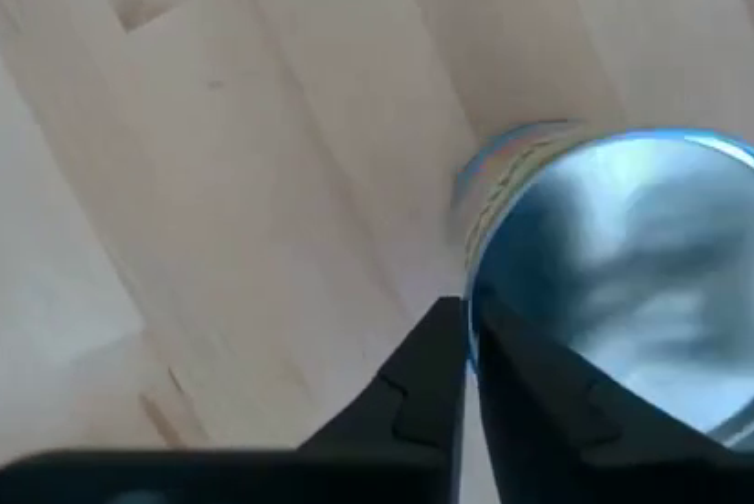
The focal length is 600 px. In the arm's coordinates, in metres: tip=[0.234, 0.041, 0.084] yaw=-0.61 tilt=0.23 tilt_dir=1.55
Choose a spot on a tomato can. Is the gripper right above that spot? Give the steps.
Tomato can: pixel (661, 286)
Where the gripper would land: (486, 224)
Gap right in the picture ≈ 0.037 m
Gap up in the picture ≈ 0.004 m
Picture right, in the arm's axes = (cos(yaw), sin(yaw)) = (cos(-0.61), sin(-0.61)) = (0.820, -0.573)
Picture up, in the arm's axes = (-sin(yaw), cos(yaw)) = (0.573, 0.820)
Move = gap right · picture right + gap up · picture up = 0.037 · (0.820, -0.573) + 0.004 · (0.573, 0.820) = (0.033, -0.018) m
Target = tip + move = (0.234, 0.041) + (0.033, -0.018) = (0.267, 0.023) m
Distance to move = √(0.033² + (-0.018)²) = 0.038 m
Lined up (within 0.02 m)? 0.038 ≥ 0.02, so no
